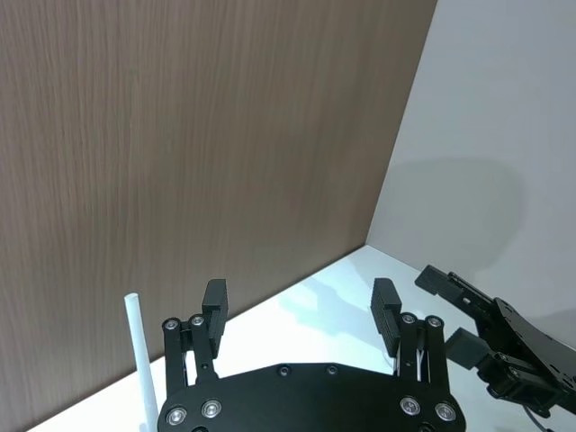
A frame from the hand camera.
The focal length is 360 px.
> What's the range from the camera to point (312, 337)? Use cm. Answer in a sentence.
Measured from the camera, point (312, 337) is 52.6 centimetres away.
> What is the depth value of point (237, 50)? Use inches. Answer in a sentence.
Seen from the camera, point (237, 50) lies at a depth of 13.5 inches.
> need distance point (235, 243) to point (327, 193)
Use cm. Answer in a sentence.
Point (327, 193) lies at a distance from point (235, 243) of about 20.5 centimetres.
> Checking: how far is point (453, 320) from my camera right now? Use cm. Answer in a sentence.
The camera sees point (453, 320) at a depth of 62.7 centimetres.
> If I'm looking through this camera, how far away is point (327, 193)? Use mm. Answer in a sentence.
In camera coordinates, point (327, 193) has a depth of 601 millimetres.
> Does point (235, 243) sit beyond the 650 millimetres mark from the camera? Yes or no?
No.
